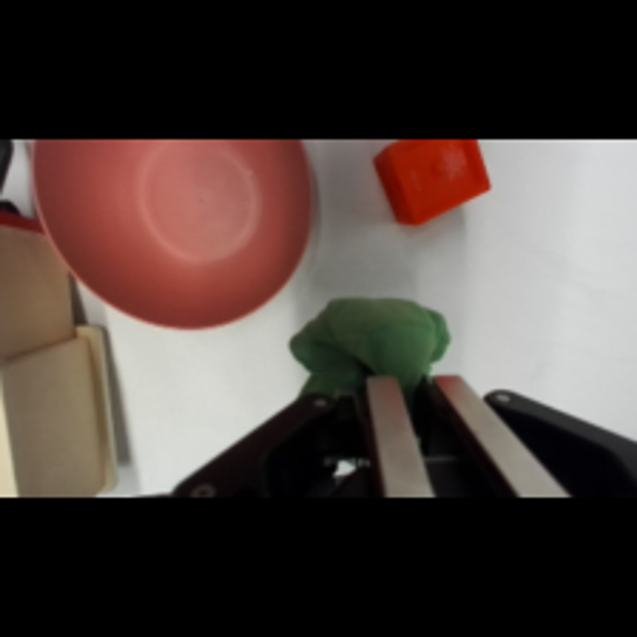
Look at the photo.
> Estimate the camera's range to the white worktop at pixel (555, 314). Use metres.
That's 0.317 m.
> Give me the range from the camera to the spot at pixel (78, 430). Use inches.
Roughly 10.7 in.
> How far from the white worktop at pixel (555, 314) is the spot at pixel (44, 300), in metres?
About 0.425 m apart.
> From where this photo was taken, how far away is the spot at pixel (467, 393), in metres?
About 0.105 m from the camera.
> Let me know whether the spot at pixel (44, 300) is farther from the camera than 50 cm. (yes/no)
No
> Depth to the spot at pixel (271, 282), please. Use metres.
Around 0.246 m.
